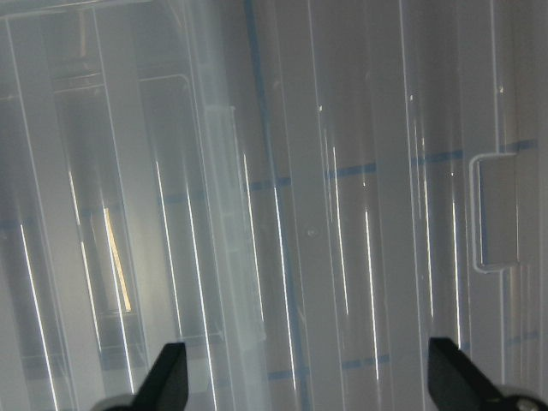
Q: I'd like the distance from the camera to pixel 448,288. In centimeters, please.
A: Approx. 48.9 cm.
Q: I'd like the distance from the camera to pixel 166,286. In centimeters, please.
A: Approx. 48.0 cm.
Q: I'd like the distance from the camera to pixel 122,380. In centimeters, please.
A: Approx. 49.3 cm.
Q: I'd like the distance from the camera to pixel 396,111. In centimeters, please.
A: Approx. 46.0 cm.
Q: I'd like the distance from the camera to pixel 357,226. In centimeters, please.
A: Approx. 47.7 cm.
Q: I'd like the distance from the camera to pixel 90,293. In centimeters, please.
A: Approx. 47.9 cm.
